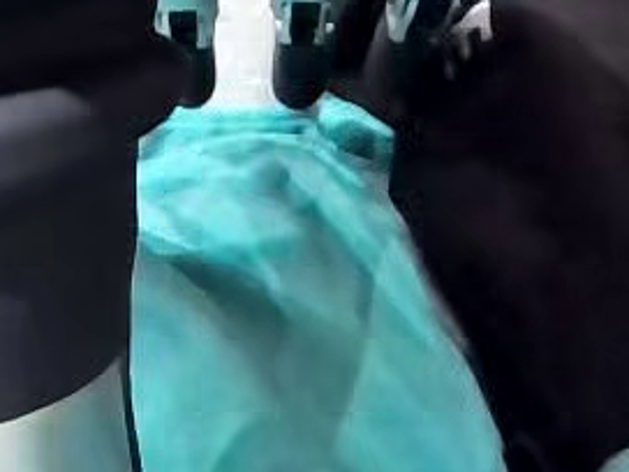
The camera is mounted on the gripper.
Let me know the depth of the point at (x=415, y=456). It's 11.8 cm away.
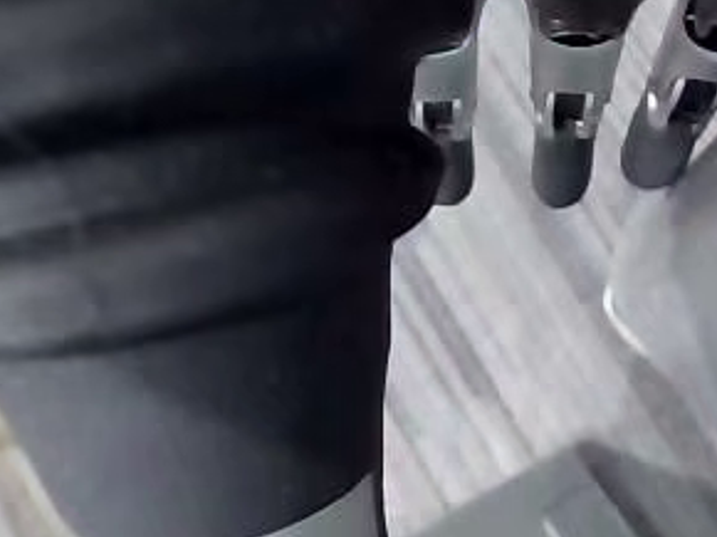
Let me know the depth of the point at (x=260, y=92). It's 4.9 cm away.
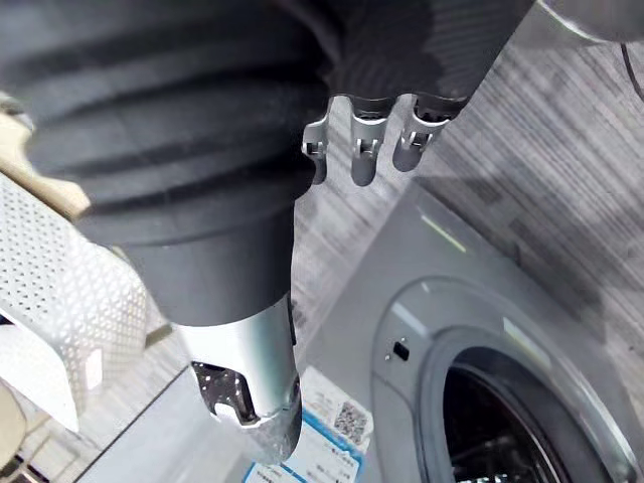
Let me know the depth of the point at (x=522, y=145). It's 53.7 cm away.
